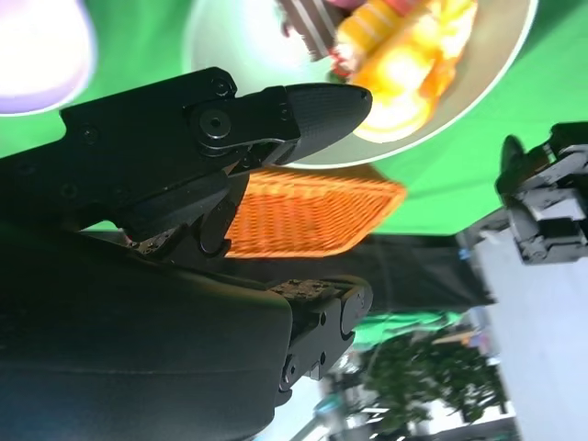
how much behind pixel [235, 118] is pixel [534, 412]
[millimeters] Answer: approximately 1827 millimetres
Is it pixel [126, 97] or pixel [298, 203] that's farther from the camera? Answer: pixel [298, 203]
For this image, determine the depth of pixel [424, 322]. [millimeters] Answer: approximately 1053 millimetres
How far away does pixel [163, 56] sit from the point where this was shot (millimeters)? Answer: approximately 287 millimetres
